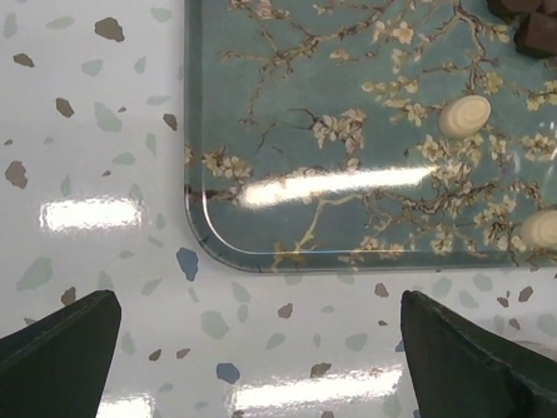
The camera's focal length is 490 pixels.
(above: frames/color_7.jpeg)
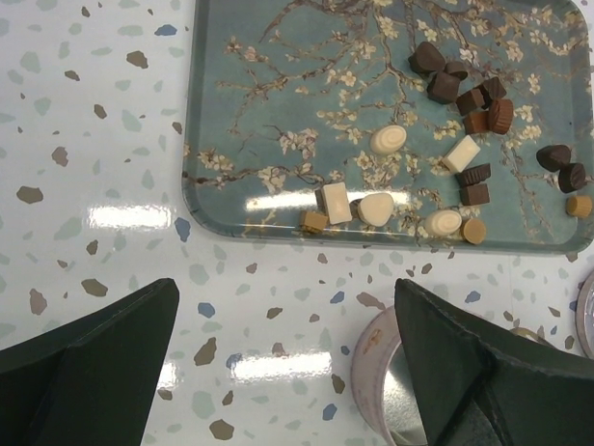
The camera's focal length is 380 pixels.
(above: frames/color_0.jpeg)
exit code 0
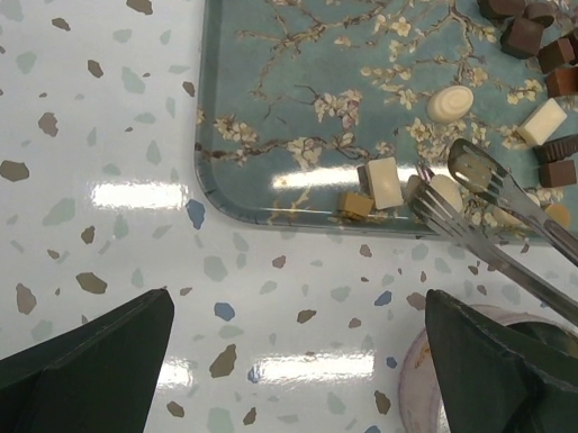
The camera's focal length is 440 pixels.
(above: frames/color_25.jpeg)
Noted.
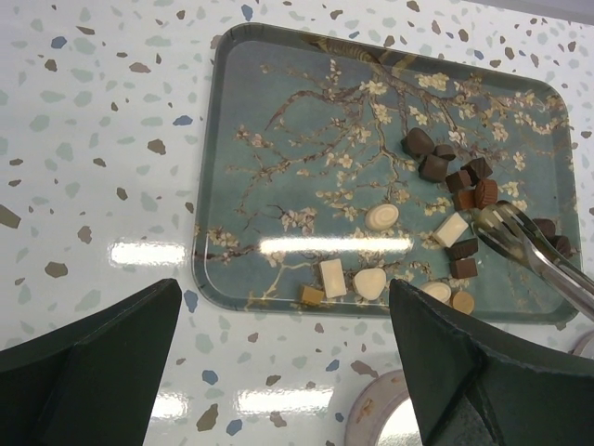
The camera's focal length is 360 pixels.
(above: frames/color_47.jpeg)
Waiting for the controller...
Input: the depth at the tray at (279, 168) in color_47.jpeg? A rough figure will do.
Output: Around 0.38 meters.
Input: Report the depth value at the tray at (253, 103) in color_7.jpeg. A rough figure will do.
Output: Around 0.32 meters.
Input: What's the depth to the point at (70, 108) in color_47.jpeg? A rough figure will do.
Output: Around 0.35 meters.
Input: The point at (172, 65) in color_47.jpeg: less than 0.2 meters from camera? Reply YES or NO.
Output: NO.
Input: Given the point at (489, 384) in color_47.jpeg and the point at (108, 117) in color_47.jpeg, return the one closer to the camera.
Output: The point at (489, 384) in color_47.jpeg.
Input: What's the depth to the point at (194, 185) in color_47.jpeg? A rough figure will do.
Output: Around 0.37 meters.
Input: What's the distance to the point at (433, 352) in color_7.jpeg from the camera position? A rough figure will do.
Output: Around 0.12 meters.
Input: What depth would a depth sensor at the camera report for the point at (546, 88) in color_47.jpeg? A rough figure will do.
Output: Around 0.47 meters.
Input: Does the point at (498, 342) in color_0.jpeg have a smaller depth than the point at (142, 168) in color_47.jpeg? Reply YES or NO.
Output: YES.
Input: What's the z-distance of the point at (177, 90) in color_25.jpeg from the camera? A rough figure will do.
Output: Around 0.33 meters.
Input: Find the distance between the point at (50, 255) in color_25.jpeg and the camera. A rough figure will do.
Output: Around 0.31 meters.
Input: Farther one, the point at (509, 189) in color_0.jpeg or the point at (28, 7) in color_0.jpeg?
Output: The point at (509, 189) in color_0.jpeg.
